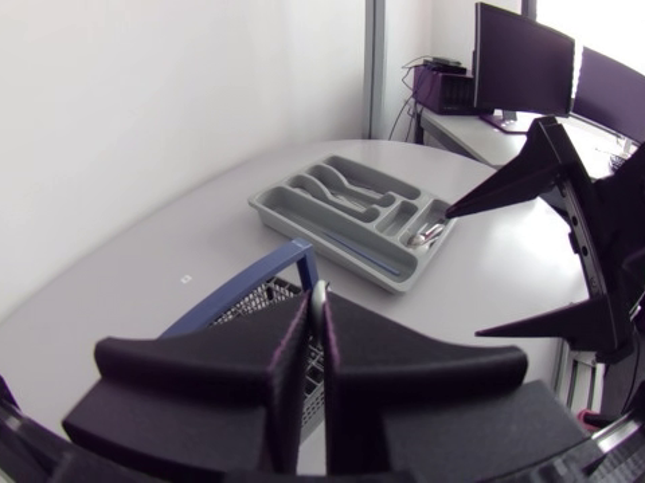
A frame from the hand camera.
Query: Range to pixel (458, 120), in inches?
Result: 46.9
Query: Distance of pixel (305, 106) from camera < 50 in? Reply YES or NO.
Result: YES
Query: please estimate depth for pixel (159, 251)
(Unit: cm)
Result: 57.0
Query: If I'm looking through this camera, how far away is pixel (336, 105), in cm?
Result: 114.2
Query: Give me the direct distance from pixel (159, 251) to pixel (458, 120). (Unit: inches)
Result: 50.0
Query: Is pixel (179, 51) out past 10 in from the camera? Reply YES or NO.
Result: YES
